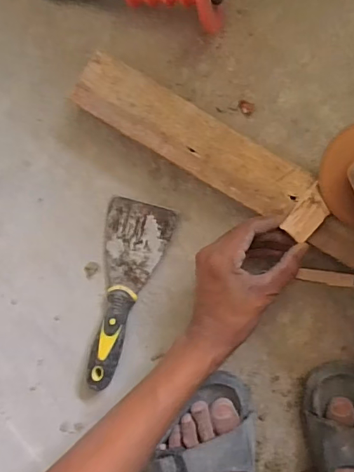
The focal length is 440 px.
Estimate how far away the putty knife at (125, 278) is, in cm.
45.7
